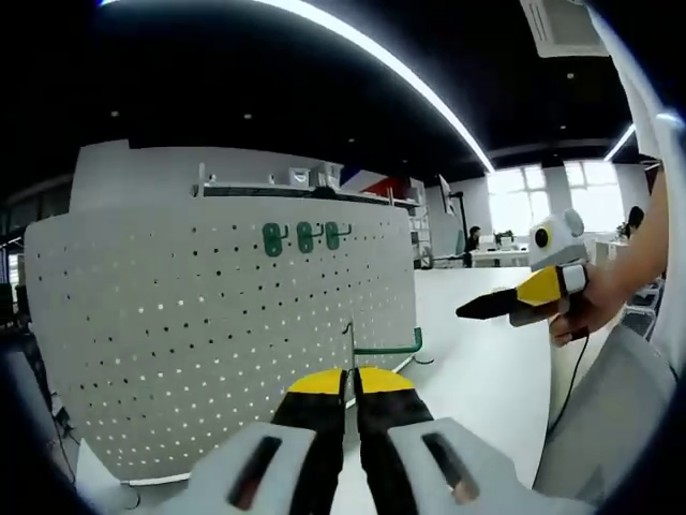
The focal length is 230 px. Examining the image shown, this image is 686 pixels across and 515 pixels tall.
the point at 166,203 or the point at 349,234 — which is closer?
the point at 166,203

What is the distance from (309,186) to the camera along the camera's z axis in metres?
2.790

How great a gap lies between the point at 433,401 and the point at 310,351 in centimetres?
25.2

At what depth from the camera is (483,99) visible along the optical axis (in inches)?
86.14

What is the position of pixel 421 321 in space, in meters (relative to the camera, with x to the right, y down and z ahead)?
(0.277, 0.216, 0.785)

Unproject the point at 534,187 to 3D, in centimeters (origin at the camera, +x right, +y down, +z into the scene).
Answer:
(460.6, -184.7, 390.2)

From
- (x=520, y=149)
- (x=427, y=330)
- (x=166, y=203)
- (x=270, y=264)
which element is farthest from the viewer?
(x=520, y=149)

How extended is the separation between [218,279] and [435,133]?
4144 millimetres

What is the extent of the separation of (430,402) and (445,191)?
6.551 ft

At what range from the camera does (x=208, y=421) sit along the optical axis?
19.8 cm

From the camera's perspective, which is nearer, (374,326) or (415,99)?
(374,326)

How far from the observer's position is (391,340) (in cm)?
46.3

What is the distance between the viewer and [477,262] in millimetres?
3235

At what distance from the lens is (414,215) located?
448.6 cm

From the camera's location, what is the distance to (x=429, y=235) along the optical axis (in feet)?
15.907

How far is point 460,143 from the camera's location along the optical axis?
361.8cm

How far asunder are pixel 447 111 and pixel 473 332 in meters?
2.812
